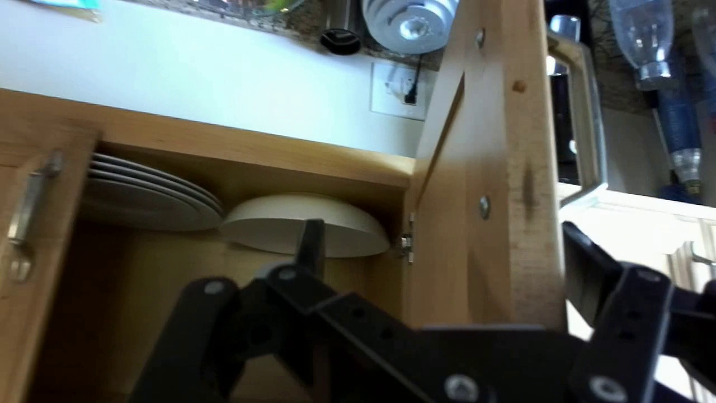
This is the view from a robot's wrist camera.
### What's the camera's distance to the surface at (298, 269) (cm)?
roughly 11.8 cm

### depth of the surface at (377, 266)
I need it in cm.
roughly 69.4 cm

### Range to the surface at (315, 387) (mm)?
roughly 102 mm

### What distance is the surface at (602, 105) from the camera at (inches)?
roughly 41.8 in

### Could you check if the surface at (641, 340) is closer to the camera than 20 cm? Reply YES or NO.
YES

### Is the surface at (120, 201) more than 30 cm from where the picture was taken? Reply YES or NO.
YES

